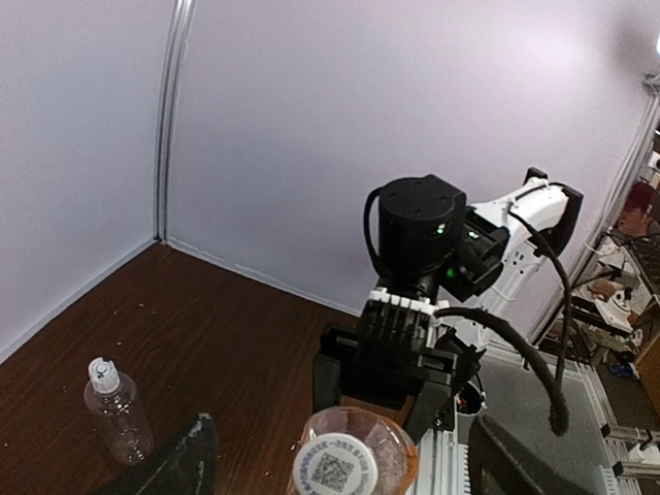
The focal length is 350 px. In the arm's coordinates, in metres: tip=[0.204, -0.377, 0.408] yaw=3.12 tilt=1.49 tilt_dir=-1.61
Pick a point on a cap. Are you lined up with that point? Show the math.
Cap: pixel (332, 469)
Going straight down, the gripper lands at: (328, 468)
Offset right in the picture: about 0.001 m
Offset up in the picture: about 0.000 m
Picture right, in the arm's axes = (cos(yaw), sin(yaw)) = (cos(3.12), sin(3.12)) = (-1.000, 0.022)
Picture up, in the arm's axes = (-sin(yaw), cos(yaw)) = (-0.022, -1.000)
Move = offset right * picture right + offset up * picture up = 0.001 * (-1.000, 0.022) + 0.000 * (-0.022, -1.000) = (-0.001, 0.000) m
New position = tip + move = (0.204, -0.377) + (-0.001, 0.000) = (0.203, -0.377) m
Length of the move = sqrt((-0.001)^2 + 0.000^2) = 0.001 m
Lined up (within 0.02 m)? 0.001 < 0.02, so yes
